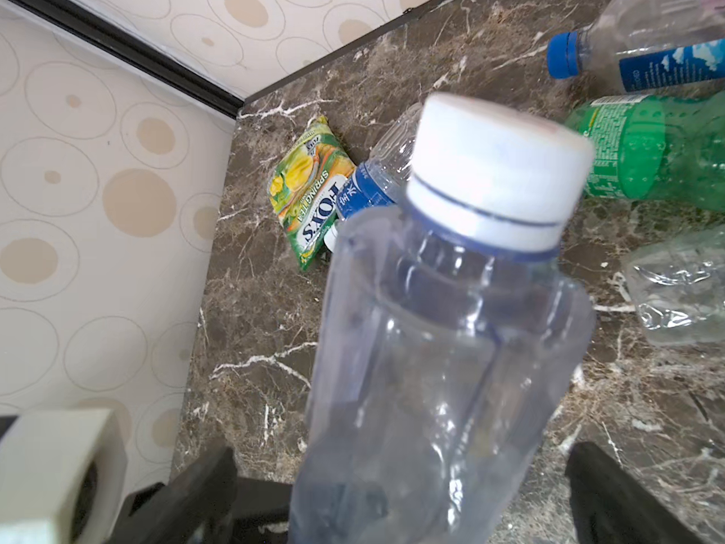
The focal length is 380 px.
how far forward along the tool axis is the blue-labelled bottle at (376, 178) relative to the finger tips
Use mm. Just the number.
278
